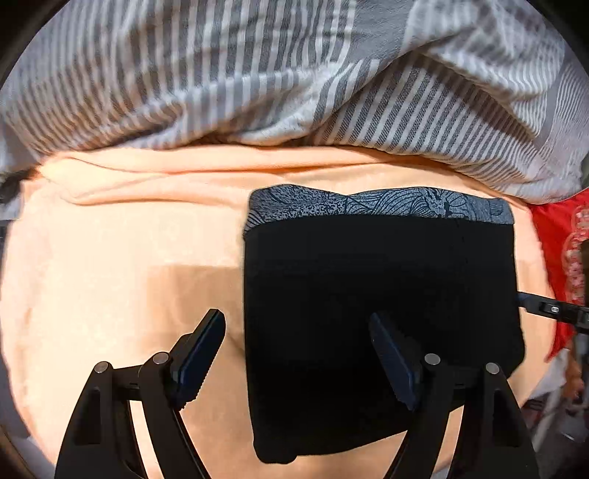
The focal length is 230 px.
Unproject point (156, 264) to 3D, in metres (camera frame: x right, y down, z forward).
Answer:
(-0.113, 0.013, 0.161)

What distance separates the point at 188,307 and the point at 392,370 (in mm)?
149

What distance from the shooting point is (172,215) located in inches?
6.77

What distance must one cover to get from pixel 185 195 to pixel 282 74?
129mm

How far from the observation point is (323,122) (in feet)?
0.599

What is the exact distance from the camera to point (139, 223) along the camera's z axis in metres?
0.165

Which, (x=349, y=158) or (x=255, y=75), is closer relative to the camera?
(x=255, y=75)

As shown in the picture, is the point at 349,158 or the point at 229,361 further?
the point at 349,158

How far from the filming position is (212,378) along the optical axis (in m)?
0.150

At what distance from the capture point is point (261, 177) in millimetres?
199

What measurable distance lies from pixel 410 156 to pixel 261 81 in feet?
0.656

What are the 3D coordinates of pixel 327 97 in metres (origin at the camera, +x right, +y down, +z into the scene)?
(0.028, -0.128, 0.160)

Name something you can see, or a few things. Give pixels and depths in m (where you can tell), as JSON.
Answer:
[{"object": "folded black pants", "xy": [379, 313]}, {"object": "peach blanket", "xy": [122, 265], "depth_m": 0.154}, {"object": "grey patterned waistband", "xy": [376, 205]}]

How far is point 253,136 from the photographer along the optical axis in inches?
7.50

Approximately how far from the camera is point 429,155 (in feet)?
0.692

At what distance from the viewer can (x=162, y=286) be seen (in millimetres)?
158

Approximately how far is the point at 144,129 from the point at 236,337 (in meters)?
0.201
